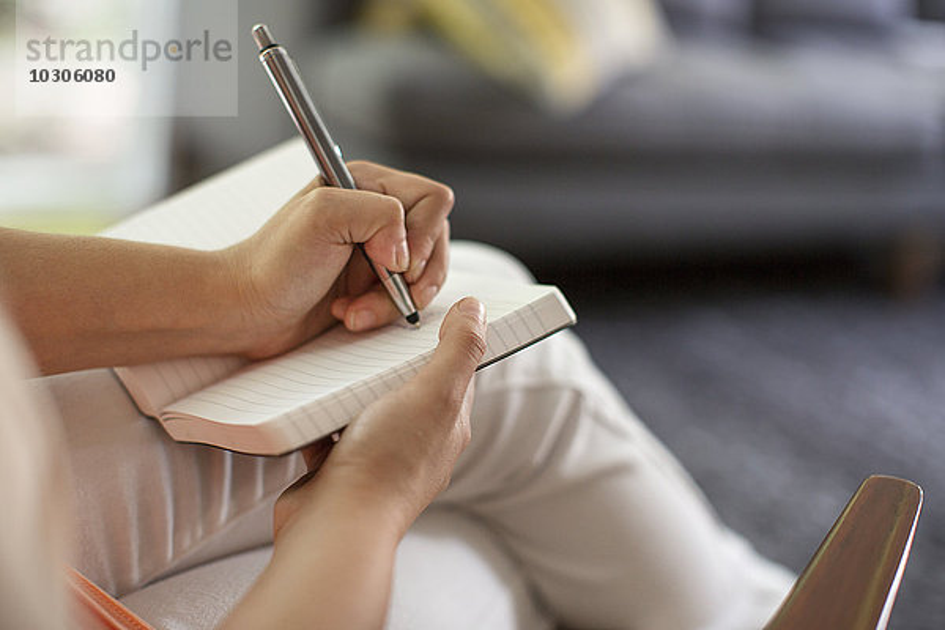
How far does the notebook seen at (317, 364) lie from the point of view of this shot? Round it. 48 cm.
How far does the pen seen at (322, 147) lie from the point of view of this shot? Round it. 51 cm.
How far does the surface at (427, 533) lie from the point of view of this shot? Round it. 53 cm.
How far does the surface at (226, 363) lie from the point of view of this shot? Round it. 51 cm.
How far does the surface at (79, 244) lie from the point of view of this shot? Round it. 49 cm.
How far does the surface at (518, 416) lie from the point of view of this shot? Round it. 54 cm.
